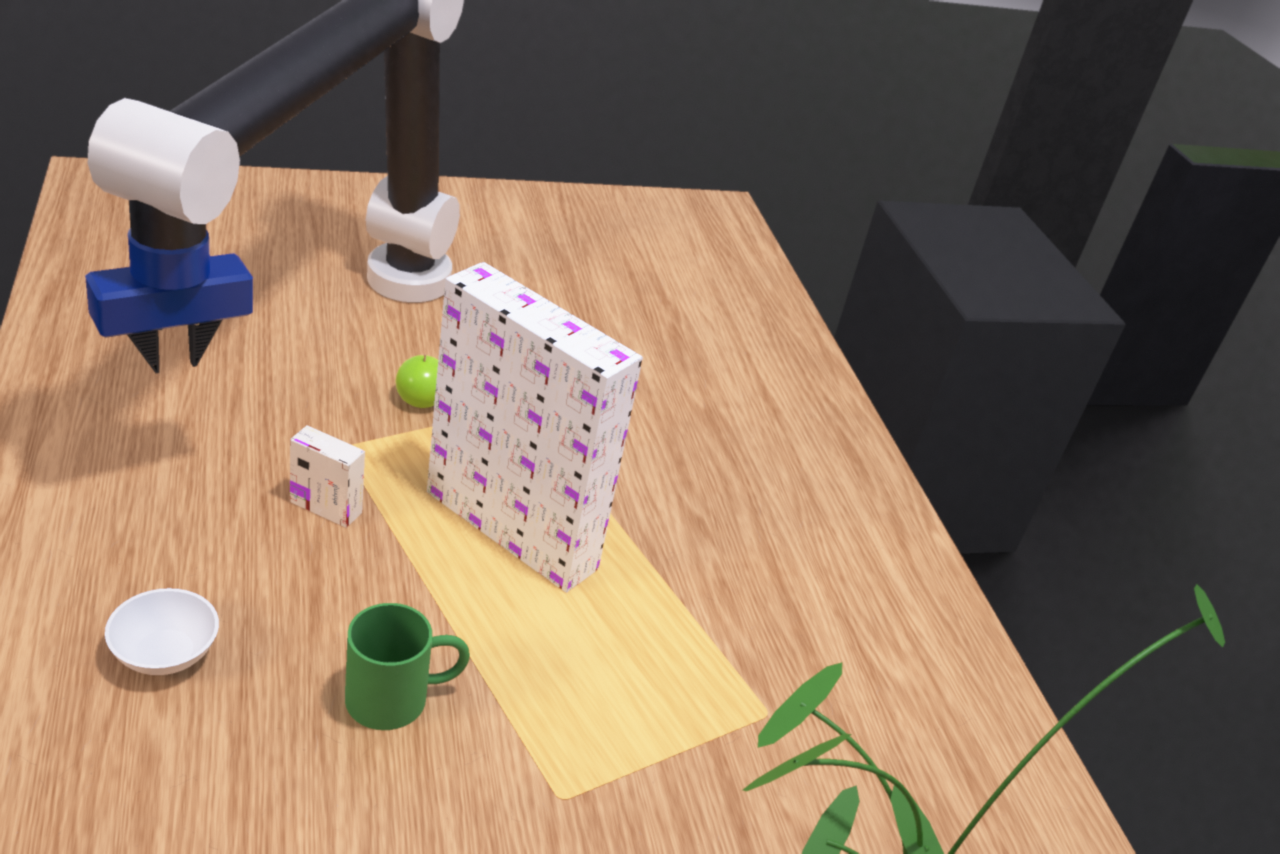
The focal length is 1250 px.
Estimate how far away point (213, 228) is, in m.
1.724
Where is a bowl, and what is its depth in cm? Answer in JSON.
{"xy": [162, 631], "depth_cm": 115.5}
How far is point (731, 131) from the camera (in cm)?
435.5
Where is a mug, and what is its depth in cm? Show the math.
Location: (396, 683)
Edges: (346, 707), (429, 622)
Apparent size = √((429 − 346)² + (707 − 622)²) = 119 px
Actual size ≈ 10.4 cm
Distance from the camera = focal length × actual size ÷ apparent size = 1250 × 10.4 ÷ 119 = 109.2 cm
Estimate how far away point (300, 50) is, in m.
1.221
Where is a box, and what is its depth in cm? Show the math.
Location: (326, 476)
Edges: (290, 460), (362, 492)
Apparent size = √((362 − 290)² + (492 − 460)²) = 79 px
Actual size ≈ 8.0 cm
Distance from the camera = focal length × actual size ÷ apparent size = 1250 × 8.0 ÷ 79 = 126.6 cm
